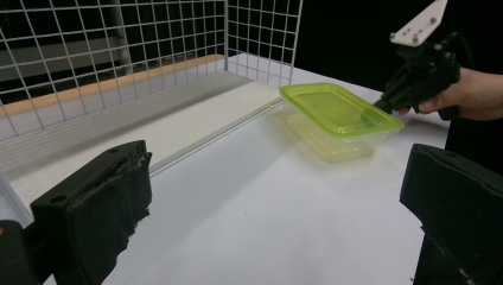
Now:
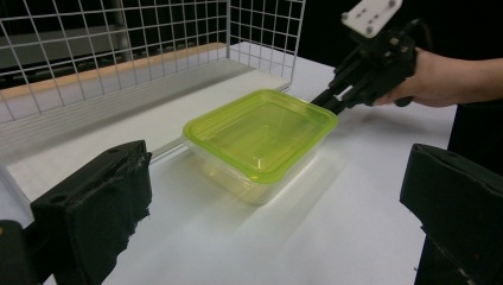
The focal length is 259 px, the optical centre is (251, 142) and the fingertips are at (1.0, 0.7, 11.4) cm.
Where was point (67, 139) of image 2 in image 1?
[68, 154]
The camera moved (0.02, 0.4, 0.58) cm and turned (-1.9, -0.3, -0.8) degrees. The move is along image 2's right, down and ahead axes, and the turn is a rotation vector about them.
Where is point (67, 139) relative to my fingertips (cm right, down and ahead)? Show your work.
In image 1: (68, 154)
Lens distortion: small
Corrected for the turn = (68, 154) rotated by (1.9, 0.3, 0.8) degrees = (70, 143)
Shift in y = 143 - 139 = 4 px, too small to triangulate
Depth by eye ≈ 27.6 cm
Right of the camera ≈ -19.9 cm
Down from the camera ≈ -0.3 cm
Offset = (right, down, depth) - fingertips = (-19.9, -0.3, 27.6) - (1.0, 0.7, 11.4) = (-20.9, -1.0, 16.2) cm
Would closing now pinch that exact spot? no
